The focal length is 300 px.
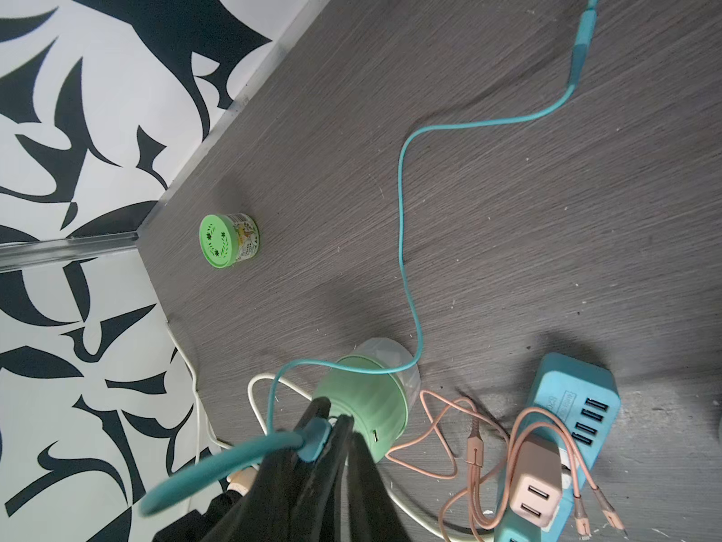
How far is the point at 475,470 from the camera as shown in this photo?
0.295 meters

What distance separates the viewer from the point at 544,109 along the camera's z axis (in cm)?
24.7

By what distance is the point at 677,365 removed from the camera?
0.243m

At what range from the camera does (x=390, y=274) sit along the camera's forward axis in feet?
1.108

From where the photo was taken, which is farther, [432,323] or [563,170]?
[432,323]

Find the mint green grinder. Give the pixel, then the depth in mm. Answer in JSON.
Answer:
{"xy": [363, 403], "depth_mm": 255}

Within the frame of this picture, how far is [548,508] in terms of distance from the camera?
0.230 meters

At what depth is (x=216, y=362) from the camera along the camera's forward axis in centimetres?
55.1

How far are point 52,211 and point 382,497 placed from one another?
0.632 m

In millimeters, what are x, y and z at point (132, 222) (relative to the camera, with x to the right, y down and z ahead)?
(-468, -93, 579)

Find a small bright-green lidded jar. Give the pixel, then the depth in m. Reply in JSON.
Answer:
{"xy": [226, 239], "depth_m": 0.379}

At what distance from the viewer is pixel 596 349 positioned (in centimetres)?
26.4

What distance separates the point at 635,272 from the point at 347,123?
277 millimetres

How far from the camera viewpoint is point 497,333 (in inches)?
11.73

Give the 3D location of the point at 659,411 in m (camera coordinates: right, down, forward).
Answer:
(0.228, 0.100, 0.254)

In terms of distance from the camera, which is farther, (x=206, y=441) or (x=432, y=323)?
(x=206, y=441)

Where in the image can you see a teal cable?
(401, 212)

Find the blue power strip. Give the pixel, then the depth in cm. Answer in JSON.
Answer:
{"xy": [573, 399], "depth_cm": 25.1}

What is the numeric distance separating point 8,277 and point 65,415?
24.7 cm

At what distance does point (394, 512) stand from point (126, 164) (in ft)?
1.791

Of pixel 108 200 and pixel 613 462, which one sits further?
pixel 108 200
